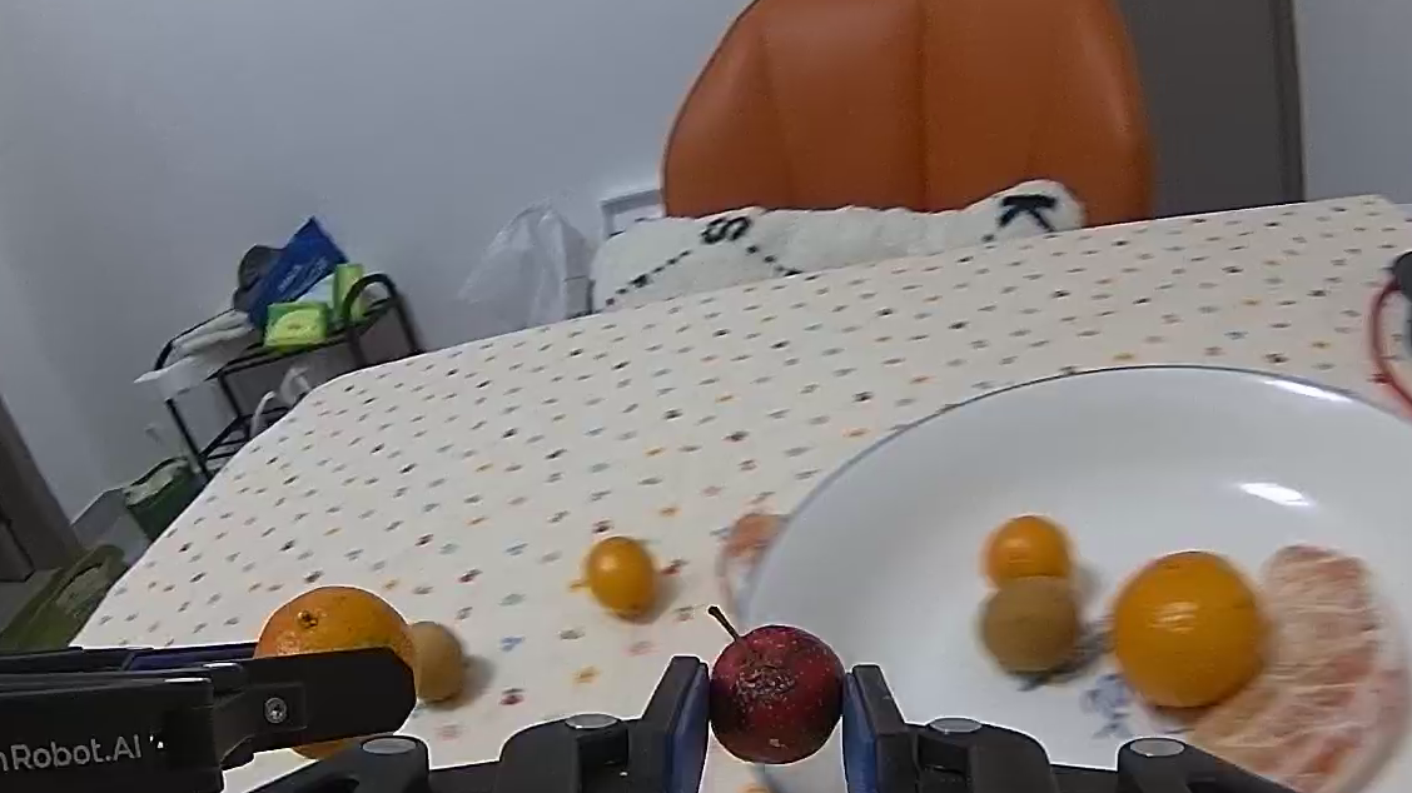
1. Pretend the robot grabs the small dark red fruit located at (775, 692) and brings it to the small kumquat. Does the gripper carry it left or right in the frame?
right
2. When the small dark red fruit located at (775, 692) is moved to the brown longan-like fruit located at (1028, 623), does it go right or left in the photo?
right
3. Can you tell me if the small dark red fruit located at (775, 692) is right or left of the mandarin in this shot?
left
